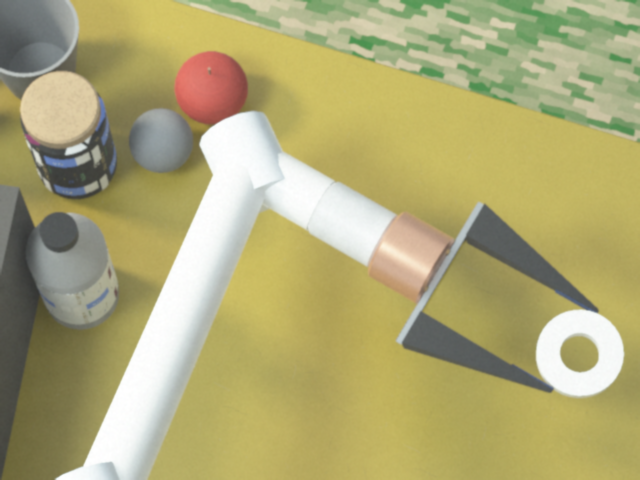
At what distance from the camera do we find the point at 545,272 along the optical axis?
4.805ft

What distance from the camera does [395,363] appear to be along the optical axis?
1593mm

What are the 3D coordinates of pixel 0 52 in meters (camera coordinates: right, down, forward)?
(-0.287, -0.168, 1.658)

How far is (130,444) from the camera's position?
131.0cm

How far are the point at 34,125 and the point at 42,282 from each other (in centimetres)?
13.3

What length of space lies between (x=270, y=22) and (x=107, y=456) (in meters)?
1.437

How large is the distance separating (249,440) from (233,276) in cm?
14.8

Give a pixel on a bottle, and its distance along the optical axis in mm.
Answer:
[73,270], 1485 mm

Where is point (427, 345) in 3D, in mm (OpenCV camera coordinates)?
(85, 83, 1456)

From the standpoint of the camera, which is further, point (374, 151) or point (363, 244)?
point (374, 151)

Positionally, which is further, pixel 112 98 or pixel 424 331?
pixel 112 98

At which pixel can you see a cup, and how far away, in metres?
(36, 41), 1.688 metres

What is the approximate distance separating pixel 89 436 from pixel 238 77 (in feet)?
1.114

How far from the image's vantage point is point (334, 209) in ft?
4.841

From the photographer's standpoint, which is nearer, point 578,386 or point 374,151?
point 578,386

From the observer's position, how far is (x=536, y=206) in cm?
164.3

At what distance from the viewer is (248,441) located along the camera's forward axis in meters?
1.569

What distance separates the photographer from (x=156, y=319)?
4.544 ft

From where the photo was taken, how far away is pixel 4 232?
1451mm
